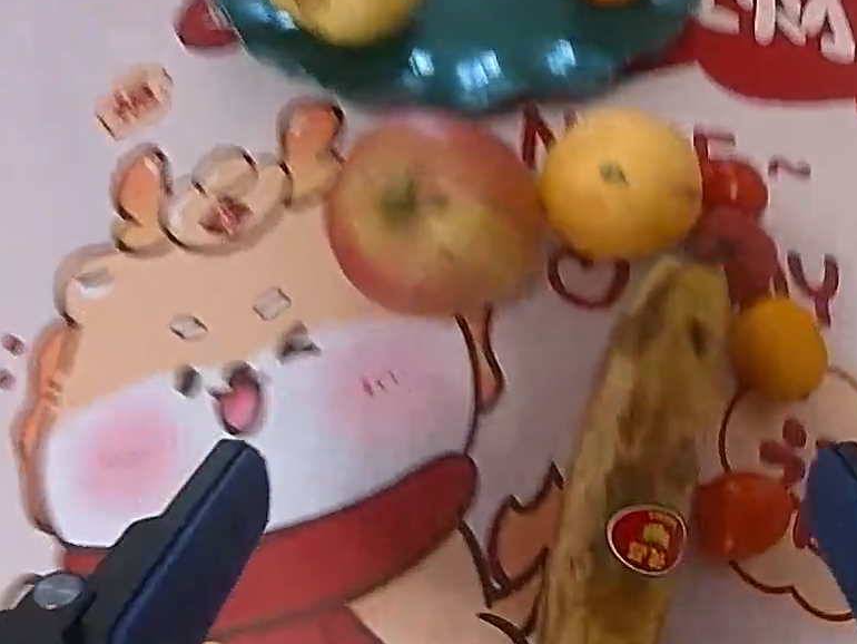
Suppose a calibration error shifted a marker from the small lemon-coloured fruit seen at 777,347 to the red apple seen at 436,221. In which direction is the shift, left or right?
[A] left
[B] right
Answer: A
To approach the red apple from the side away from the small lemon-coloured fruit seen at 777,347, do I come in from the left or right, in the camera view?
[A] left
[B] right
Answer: A
